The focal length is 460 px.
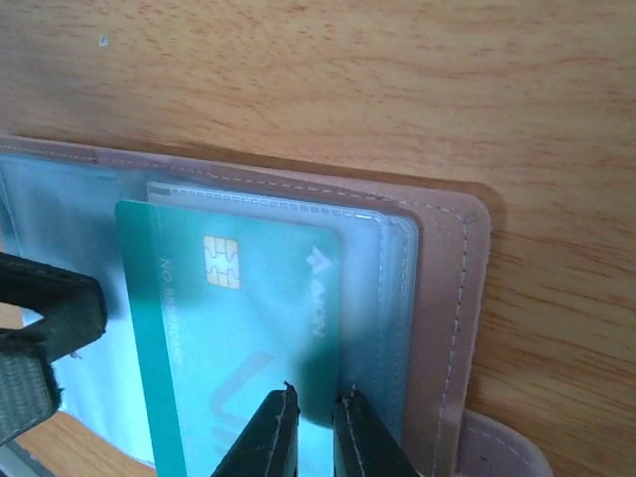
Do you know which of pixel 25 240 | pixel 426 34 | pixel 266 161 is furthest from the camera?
pixel 25 240

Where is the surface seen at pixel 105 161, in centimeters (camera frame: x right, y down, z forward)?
(-5.5, -2.0, 12.0)

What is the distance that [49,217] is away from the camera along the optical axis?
134 mm

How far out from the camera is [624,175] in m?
0.062

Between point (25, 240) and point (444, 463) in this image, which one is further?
point (25, 240)

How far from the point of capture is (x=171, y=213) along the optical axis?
0.329ft

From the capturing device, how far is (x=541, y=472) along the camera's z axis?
7.8 cm

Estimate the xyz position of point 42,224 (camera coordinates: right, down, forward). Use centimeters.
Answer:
(-8.3, -0.4, 13.7)

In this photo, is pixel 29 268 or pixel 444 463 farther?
pixel 29 268

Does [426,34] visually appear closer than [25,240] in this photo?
Yes

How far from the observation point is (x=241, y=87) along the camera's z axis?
0.305ft

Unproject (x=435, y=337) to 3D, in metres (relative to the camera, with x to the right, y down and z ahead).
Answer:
(0.021, 0.018, 0.083)

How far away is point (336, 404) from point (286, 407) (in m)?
0.010

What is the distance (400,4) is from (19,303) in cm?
11.3

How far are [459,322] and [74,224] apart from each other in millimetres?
106

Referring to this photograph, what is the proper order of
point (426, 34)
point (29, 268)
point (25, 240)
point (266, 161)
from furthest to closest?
1. point (25, 240)
2. point (29, 268)
3. point (266, 161)
4. point (426, 34)

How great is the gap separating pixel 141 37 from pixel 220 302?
0.062 metres

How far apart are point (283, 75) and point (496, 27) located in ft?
0.125

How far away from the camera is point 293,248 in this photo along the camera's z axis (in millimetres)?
88

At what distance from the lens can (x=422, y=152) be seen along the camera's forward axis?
0.077 m

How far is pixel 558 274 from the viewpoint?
71mm

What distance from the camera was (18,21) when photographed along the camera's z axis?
5.02 inches

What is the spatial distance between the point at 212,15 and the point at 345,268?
5.6cm
